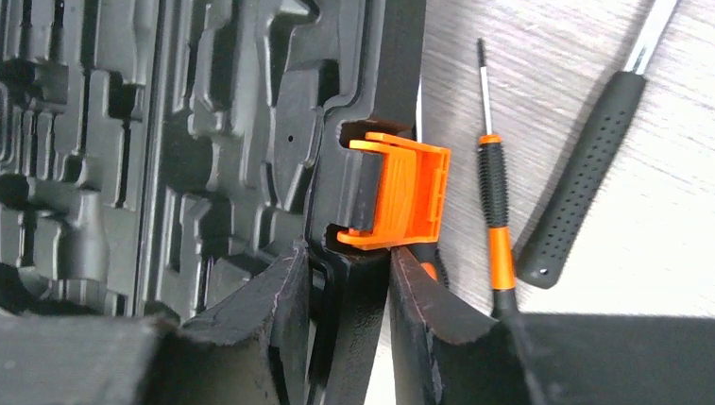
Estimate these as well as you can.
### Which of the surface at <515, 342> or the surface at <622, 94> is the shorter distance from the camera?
The surface at <515, 342> is nearer.

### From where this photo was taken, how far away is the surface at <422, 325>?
Looks like 7.4cm.

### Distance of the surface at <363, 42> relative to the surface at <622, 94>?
Estimated: 12.9cm.

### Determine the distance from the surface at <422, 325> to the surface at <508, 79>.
Just about 17.0cm.

